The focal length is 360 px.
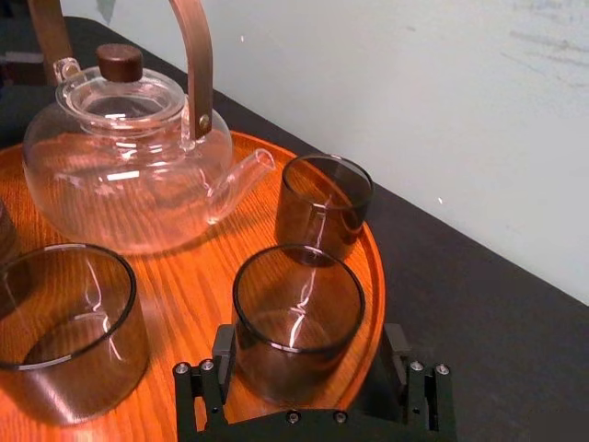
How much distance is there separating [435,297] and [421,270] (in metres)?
0.029

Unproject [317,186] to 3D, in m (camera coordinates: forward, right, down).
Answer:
(0.298, 0.018, -0.033)

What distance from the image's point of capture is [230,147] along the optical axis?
0.272m

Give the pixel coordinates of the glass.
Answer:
(299, 318)

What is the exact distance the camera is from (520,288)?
0.989 feet

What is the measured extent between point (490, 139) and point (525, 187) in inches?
1.95

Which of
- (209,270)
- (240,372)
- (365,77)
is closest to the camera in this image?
(240,372)

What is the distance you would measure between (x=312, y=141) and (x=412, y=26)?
0.172 m

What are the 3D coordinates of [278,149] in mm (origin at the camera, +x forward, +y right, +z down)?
(378, -19, -80)

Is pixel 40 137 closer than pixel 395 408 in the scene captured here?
No

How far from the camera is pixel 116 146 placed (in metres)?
0.220

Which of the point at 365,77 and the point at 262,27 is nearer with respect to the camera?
the point at 365,77

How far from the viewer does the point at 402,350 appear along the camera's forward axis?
16.2 cm

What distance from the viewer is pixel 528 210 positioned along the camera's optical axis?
0.306 metres

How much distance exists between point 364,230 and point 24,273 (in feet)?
0.745

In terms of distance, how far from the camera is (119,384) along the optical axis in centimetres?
17.8

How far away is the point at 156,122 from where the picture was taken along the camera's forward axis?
8.94 inches

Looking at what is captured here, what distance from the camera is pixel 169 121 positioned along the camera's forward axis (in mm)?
232
